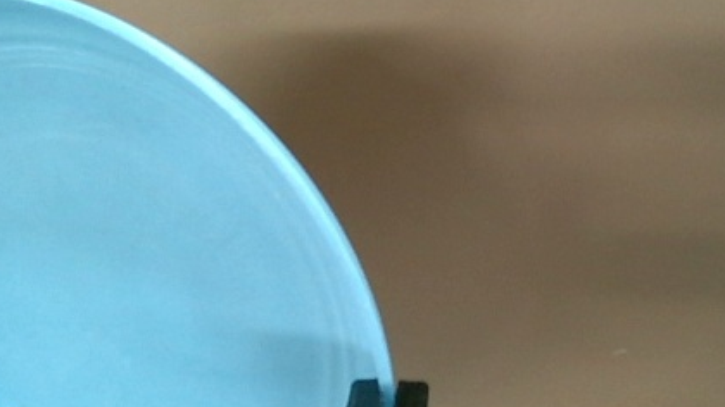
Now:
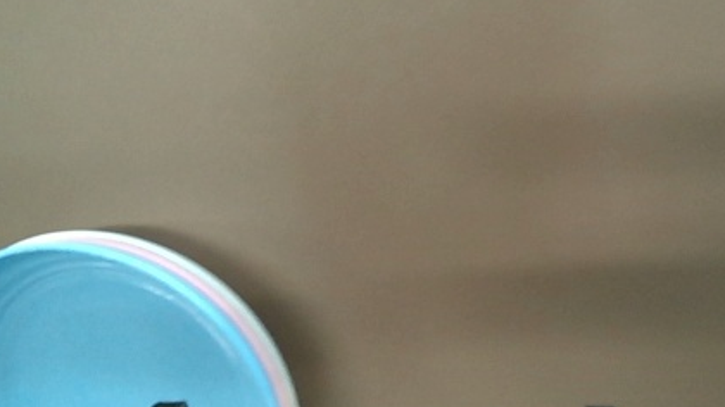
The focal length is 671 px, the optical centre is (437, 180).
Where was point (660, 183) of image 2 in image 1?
[573, 106]
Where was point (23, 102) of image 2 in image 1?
out of view
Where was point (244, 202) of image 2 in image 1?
hidden
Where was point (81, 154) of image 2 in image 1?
out of view
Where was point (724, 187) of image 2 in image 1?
[633, 115]
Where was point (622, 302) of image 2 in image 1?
[527, 219]
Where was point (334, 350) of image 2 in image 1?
hidden
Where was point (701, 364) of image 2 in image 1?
[596, 283]
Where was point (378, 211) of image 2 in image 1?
[298, 110]
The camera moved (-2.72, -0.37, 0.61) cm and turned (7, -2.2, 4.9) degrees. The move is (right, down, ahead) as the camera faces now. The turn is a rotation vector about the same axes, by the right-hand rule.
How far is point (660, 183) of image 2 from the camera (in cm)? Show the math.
Same point in image 1: (573, 106)
Lens distortion: small
Without the rotation = (573, 106) rotated by (-7, 2.2, -4.9) degrees = (596, 175)
Parallax in x = 596 - 660 = -64 px
Pixels from centre = 596 - 437 = 159 px
Depth = (focal length * move right - pixels from centre * move ahead) / parallax = (671 * (-2.72) - 159 * 0.61) / (-64) = (-1825.12 - 96.99) / (-64) = -1922.11 / (-64) = 30.0 cm
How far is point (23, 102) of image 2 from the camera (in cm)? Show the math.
Same point in image 1: out of view, so can't triangulate
Depth ≈ 32.9 cm
